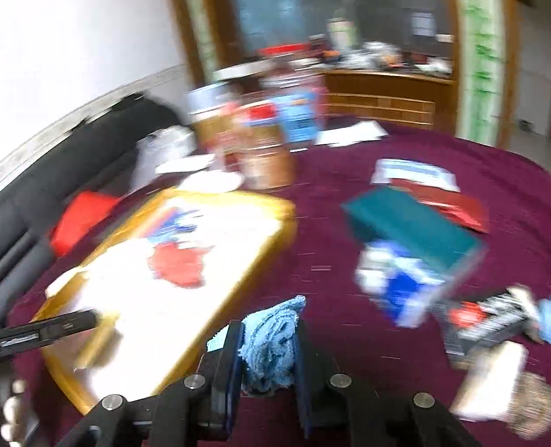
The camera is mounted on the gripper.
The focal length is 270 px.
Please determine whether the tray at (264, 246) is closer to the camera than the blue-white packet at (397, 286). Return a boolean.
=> false
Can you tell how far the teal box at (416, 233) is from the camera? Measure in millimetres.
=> about 254 mm
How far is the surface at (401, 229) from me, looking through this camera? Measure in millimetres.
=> about 262 mm
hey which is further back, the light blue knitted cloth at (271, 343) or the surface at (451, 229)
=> the surface at (451, 229)
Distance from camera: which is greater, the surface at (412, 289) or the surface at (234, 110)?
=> the surface at (234, 110)
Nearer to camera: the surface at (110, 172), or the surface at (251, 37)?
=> the surface at (110, 172)
